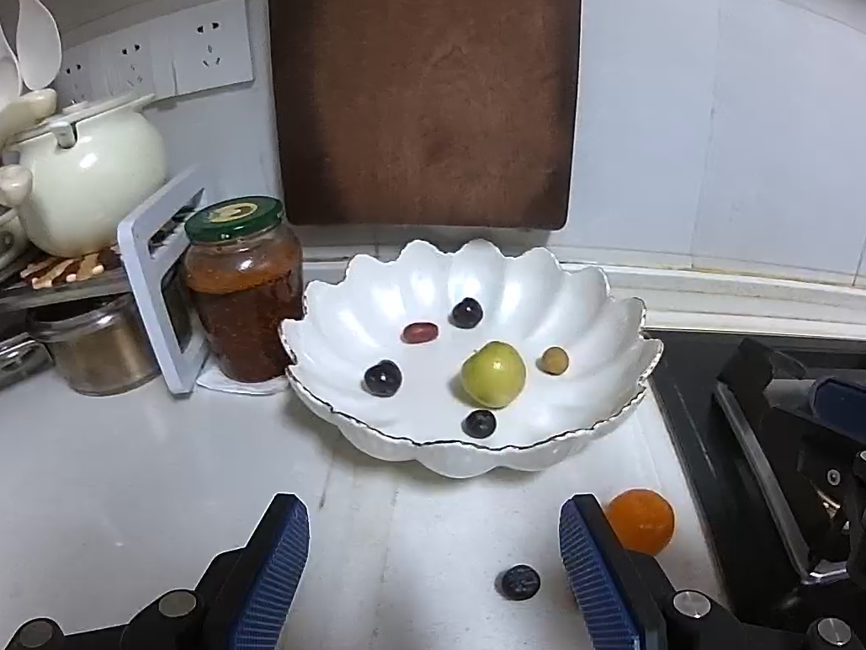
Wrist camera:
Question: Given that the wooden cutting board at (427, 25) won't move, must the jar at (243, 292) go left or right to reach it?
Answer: right

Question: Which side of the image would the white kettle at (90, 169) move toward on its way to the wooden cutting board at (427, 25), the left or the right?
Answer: right

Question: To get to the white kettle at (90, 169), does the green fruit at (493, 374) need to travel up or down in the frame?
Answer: up

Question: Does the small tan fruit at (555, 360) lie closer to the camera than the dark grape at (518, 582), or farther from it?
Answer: farther

